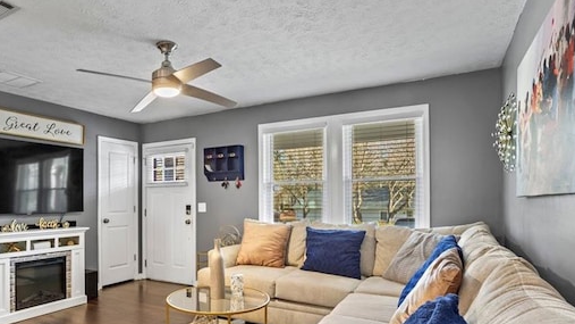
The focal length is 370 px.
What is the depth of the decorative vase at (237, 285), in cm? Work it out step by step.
Edges: (237, 273), (237, 298)
Real size: about 19.6 cm
Size in pixels = 298 - 273 = 25 px
Depth = focal length * real size / size in pixels = 370 * 19.6 / 25 = 290.1 cm
